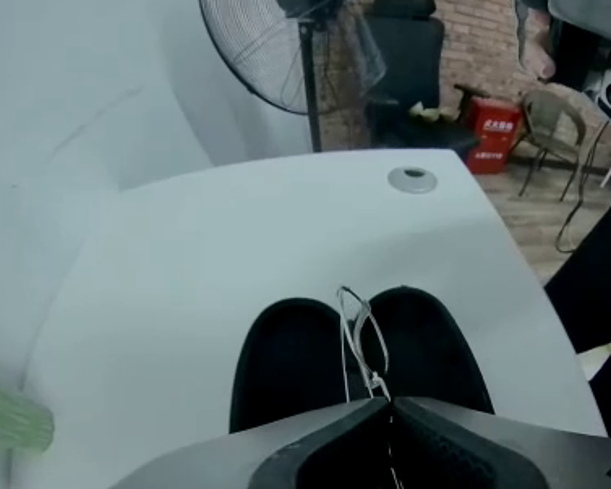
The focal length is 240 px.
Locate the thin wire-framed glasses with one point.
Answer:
(365, 337)

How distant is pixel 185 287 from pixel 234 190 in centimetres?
14.3

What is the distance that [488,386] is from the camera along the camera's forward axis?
0.114 metres

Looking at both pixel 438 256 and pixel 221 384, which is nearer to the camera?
pixel 221 384

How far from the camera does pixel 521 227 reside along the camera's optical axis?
2.780 feet

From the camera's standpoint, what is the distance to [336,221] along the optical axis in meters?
0.249

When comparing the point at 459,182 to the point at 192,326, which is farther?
the point at 459,182

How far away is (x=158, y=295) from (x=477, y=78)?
143.2cm

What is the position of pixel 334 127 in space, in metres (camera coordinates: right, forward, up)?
(0.124, 1.210, 0.599)

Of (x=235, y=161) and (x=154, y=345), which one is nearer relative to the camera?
(x=154, y=345)

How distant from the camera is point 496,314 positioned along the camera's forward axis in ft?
0.474

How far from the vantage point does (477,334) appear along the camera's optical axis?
0.458 feet

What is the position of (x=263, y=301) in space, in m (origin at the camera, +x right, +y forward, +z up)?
(-0.036, 0.203, -0.047)

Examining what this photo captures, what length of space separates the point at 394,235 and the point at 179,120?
0.622m

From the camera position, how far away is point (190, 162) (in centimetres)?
63.0

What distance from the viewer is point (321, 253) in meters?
0.225

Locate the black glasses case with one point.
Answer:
(284,360)

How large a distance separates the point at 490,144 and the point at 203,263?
134.8 centimetres

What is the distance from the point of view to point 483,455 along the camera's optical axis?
0.040 meters
